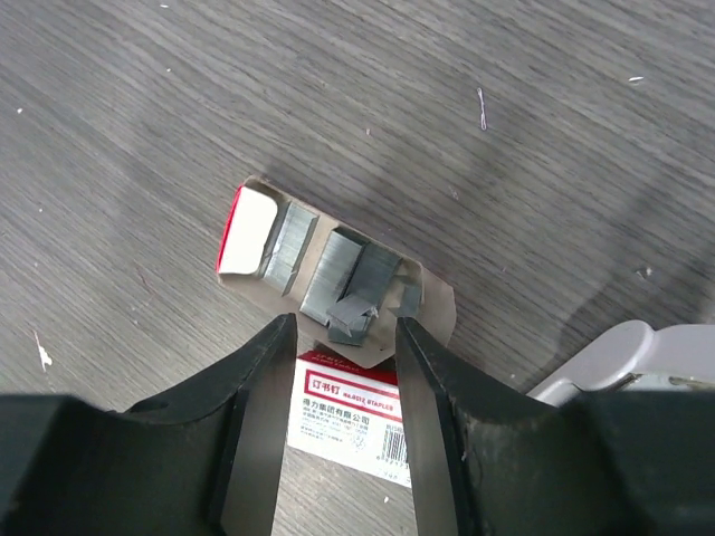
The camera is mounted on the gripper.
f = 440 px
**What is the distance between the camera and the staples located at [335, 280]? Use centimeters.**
I'd say 15.8 centimetres.

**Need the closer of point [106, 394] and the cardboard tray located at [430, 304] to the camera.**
I'd say the cardboard tray located at [430, 304].

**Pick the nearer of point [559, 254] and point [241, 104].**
Point [559, 254], by the look of it.

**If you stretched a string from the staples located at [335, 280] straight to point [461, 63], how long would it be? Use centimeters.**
roughly 8.1 centimetres

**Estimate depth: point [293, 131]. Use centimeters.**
Estimated at 15.6 centimetres.

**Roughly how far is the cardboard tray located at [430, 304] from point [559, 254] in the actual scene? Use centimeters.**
The distance is about 4.4 centimetres.

